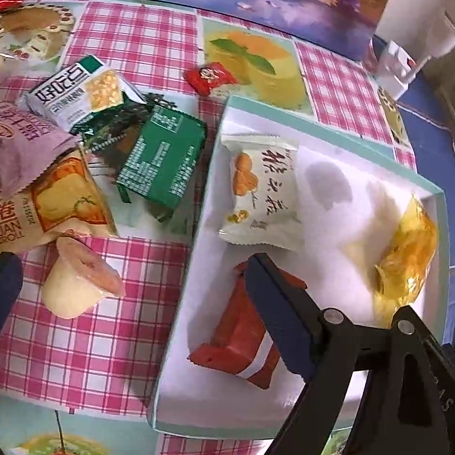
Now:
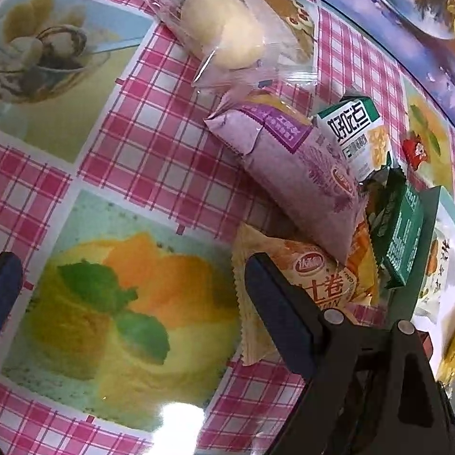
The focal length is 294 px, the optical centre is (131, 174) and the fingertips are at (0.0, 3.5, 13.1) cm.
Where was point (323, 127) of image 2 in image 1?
[29, 99]
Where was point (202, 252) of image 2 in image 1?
out of view
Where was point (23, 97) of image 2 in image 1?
out of view
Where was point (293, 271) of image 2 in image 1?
out of view
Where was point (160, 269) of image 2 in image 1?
out of view
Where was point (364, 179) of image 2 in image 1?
[76, 123]
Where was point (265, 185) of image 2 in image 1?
out of view
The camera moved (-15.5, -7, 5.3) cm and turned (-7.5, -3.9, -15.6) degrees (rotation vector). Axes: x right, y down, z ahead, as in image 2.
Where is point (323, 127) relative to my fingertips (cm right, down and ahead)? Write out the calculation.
Same point in image 1: (29, 99)
Lens distortion: too large to triangulate
Depth ≈ 14.6 cm
Right of the camera ≈ 11.4 cm
Down from the camera ≈ -2.8 cm
From the fingertips = (right, down, depth) − fingertips = (11.4, -2.8, 14.6) − (0.0, 3.5, 13.1) = (11.4, -6.3, 1.5) cm
Would closing now pinch that exact spot? no
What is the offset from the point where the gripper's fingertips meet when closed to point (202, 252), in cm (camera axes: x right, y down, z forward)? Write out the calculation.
Same point in image 1: out of view, so can't triangulate
Depth ≈ 14.8 cm
Right of the camera ≈ 3.7 cm
Down from the camera ≈ 4.1 cm
From the fingertips = (right, down, depth) − fingertips = (3.7, 4.1, 14.8) − (0.0, 3.5, 13.1) = (3.7, 0.6, 1.7) cm
Would closing now pinch that exact spot? maybe
